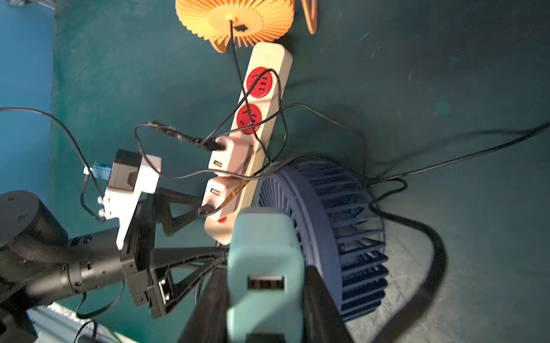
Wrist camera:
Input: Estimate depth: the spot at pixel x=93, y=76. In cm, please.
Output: 48.2 centimetres or so.
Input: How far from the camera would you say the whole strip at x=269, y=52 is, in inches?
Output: I'd say 11.9 inches.
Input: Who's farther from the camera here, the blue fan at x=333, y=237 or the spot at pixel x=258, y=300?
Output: My answer is the blue fan at x=333, y=237.
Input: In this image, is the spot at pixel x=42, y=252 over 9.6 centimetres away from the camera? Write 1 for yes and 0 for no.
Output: 1
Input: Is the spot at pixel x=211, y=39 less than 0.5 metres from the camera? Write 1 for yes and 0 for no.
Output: 1
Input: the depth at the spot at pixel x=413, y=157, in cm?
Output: Around 26.6 centimetres.
